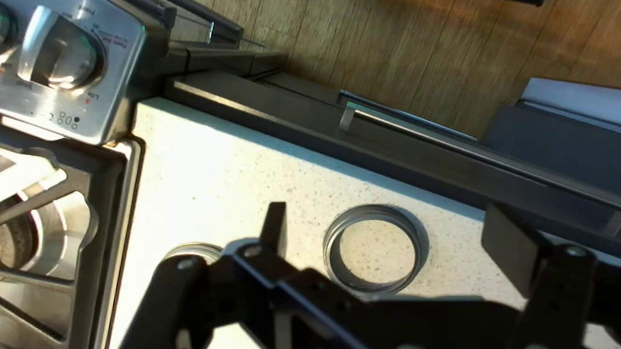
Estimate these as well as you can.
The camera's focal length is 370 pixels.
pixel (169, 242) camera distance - 13.8 inches
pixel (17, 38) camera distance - 11.3 inches
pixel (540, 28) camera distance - 42.4 inches
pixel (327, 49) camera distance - 45.4 inches
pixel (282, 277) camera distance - 3.7 inches
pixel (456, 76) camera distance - 45.1 inches
